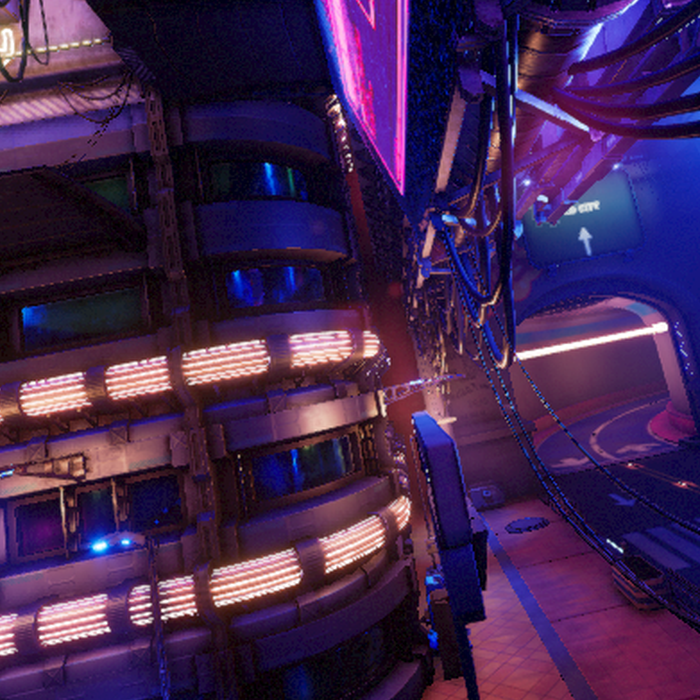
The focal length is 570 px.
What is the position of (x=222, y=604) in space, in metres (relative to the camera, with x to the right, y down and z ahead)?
(-2.57, 5.24, 13.35)

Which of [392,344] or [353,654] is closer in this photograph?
[353,654]

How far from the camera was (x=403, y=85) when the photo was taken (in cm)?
717

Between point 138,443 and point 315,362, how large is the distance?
173 inches

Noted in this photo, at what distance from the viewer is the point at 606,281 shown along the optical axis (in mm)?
36986

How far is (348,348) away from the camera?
15047 mm

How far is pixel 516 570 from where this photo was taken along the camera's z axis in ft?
74.3

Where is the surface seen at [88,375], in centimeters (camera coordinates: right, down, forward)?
(-563, 43, 1350)

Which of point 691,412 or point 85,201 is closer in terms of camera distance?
point 85,201

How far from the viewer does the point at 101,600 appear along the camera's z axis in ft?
43.9

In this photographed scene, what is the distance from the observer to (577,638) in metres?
16.5

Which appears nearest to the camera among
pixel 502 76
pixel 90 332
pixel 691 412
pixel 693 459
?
pixel 502 76

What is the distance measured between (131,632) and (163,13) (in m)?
13.1

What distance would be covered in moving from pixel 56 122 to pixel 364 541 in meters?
12.9

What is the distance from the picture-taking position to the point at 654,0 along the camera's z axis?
15.2ft

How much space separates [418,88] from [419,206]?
3.95 m

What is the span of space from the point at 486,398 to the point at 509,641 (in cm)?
1874

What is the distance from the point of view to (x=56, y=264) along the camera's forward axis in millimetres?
14666

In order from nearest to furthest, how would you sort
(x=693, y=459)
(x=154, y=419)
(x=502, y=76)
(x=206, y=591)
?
(x=502, y=76) → (x=206, y=591) → (x=154, y=419) → (x=693, y=459)

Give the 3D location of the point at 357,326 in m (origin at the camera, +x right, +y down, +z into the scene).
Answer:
(0.28, -0.75, 16.49)

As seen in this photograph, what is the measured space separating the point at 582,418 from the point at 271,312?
187 feet

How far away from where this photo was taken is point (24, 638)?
43.6 ft
